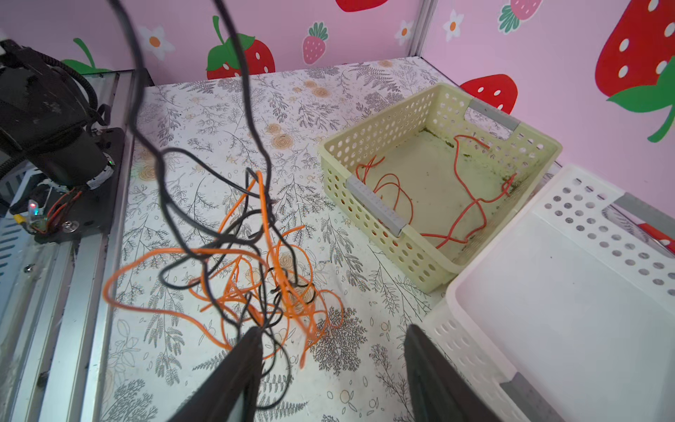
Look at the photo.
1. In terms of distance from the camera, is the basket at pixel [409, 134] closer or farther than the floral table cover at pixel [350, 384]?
farther
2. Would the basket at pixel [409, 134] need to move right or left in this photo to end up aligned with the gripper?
left
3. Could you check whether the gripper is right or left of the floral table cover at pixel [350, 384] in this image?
left
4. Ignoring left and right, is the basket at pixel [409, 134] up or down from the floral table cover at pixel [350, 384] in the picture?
up
